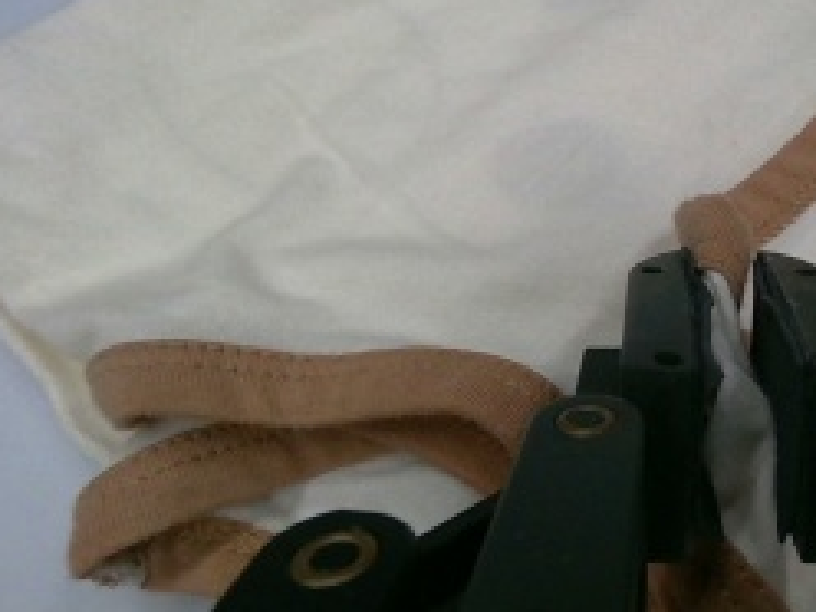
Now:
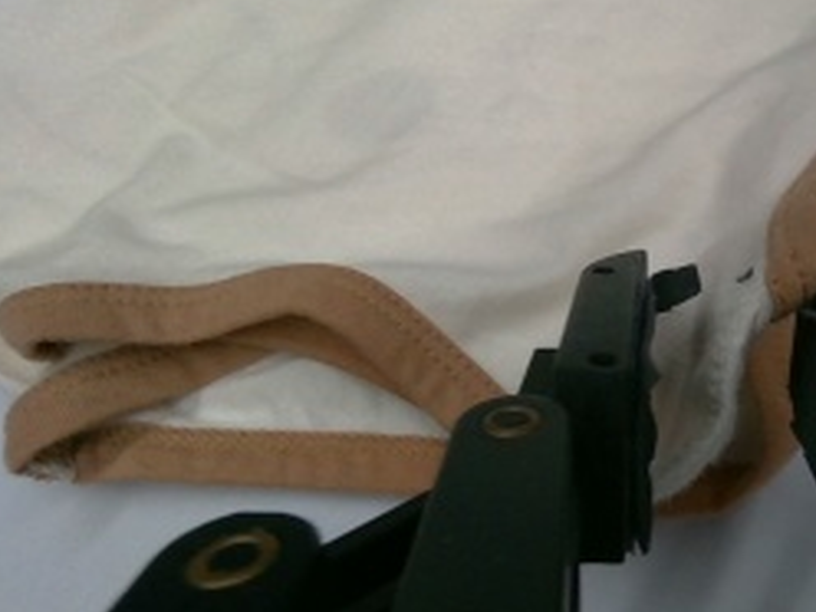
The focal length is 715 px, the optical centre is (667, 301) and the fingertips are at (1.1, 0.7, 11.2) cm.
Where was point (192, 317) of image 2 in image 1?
[315, 396]
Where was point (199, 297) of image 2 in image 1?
[325, 372]
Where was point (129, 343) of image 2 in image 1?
[238, 422]
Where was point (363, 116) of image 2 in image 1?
[534, 171]
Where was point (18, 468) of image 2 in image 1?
[82, 573]
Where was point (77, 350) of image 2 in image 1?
[174, 422]
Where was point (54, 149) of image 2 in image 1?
[179, 156]
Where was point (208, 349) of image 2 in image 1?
[323, 435]
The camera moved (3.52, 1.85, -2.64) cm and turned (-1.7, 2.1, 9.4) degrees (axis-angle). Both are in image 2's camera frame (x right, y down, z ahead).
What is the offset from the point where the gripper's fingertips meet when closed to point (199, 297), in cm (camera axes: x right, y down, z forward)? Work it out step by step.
Same point in image 1: (325, 372)
Lens distortion: small
Without the rotation = (325, 372) rotated by (1.7, -2.1, -9.4) degrees = (308, 410)
Parallax in y = 410 - 297 = 113 px
Pixels from centre = 410 - 301 = 109 px
Depth = (focal length * move down - pixels from centre * move ahead) / parallax = (715 * 1.85 - 109 * (-2.64)) / 113 = (1322.75 - (-287.76)) / 113 = 1610.51 / 113 = 14.3 cm
Right of the camera = (x - centre x) * depth / focal length = (199 - 667) * 14.3 / 715 = -9.4 cm
Down from the camera = (y - centre y) * depth / focal length = (297 - 301) * 14.3 / 715 = -0.1 cm
Offset = (right, down, depth) - fingertips = (-9.4, -0.1, 14.3) - (1.1, 0.7, 11.2) = (-10.5, -0.8, 3.1) cm
Between the fingers? no
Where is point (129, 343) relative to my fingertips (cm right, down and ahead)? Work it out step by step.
Same point in image 1: (238, 422)
Lens distortion: small
Without the rotation = (238, 422) rotated by (1.7, -2.1, -9.4) degrees = (229, 474)
Parallax in y = 474 - 343 = 131 px
Pixels from centre = 474 - 301 = 173 px
Depth = (focal length * move down - pixels from centre * move ahead) / parallax = (715 * 1.85 - 173 * (-2.64)) / 131 = (1322.75 - (-456.72)) / 131 = 1779.47 / 131 = 13.6 cm
Right of the camera: about -10.4 cm
Down from the camera: about 0.8 cm
Offset = (right, down, depth) - fingertips = (-10.4, 0.8, 13.6) - (1.1, 0.7, 11.2) = (-11.5, 0.1, 2.4) cm
Between the fingers? no
